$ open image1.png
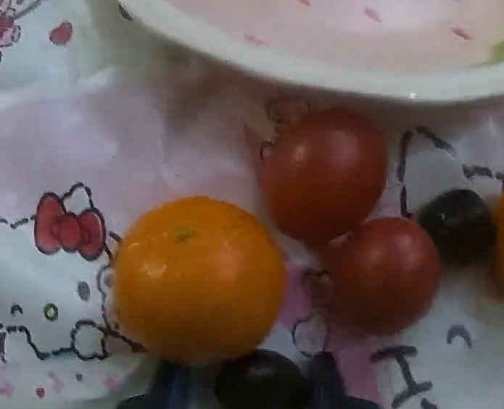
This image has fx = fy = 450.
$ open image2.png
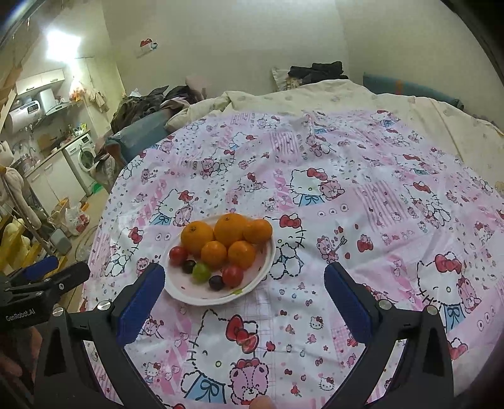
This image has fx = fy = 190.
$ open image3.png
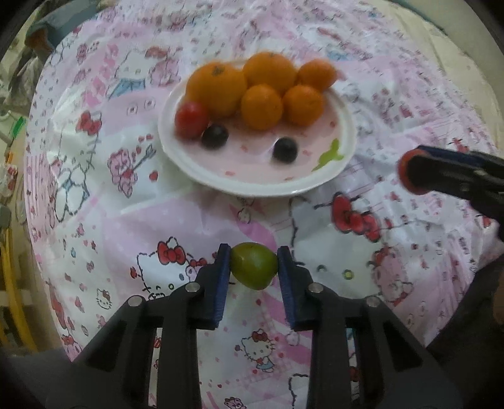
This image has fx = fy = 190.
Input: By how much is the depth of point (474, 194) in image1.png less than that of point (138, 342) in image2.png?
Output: 9 cm
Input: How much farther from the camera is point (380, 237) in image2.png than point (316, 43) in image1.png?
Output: 11 cm
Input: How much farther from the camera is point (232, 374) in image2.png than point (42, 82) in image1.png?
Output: 3 cm
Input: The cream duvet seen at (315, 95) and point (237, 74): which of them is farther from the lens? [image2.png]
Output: point (237, 74)
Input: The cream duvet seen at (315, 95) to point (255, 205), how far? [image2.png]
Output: about 105 cm
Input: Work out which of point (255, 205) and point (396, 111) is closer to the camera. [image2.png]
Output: point (255, 205)
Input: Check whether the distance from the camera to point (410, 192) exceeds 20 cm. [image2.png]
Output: yes
